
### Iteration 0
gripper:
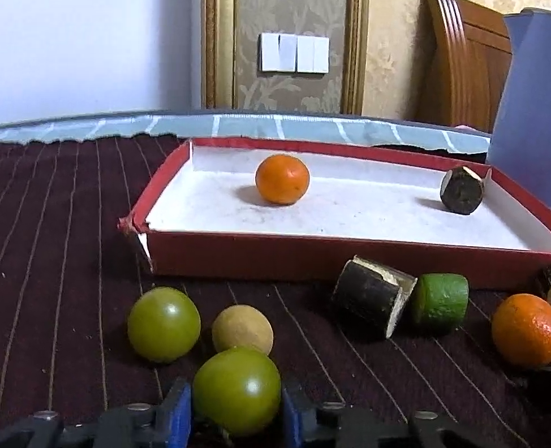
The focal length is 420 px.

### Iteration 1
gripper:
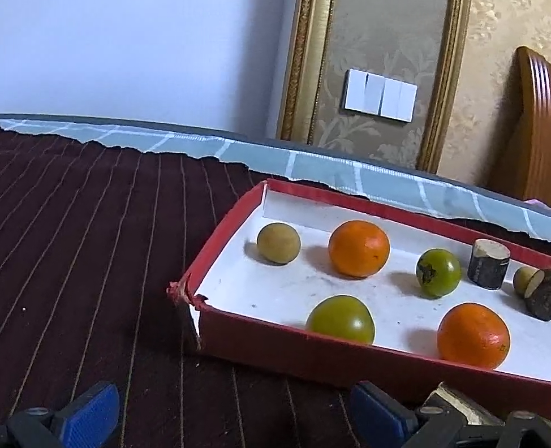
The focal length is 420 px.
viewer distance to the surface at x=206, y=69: 89.2 cm
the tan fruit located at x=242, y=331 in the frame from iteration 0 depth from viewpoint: 17.6 cm
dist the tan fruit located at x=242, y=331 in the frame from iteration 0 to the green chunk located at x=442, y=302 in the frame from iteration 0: 10.4 cm
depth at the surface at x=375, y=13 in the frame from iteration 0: 102.4 cm
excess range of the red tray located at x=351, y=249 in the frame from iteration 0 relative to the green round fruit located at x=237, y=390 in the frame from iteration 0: 10.0 cm
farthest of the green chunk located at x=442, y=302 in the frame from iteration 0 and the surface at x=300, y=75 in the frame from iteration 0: the surface at x=300, y=75 in the frame from iteration 0
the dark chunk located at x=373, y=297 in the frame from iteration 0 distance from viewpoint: 20.1 cm
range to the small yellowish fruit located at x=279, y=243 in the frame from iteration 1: 28.0 cm
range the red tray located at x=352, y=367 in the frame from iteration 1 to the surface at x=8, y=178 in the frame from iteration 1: 37.4 cm
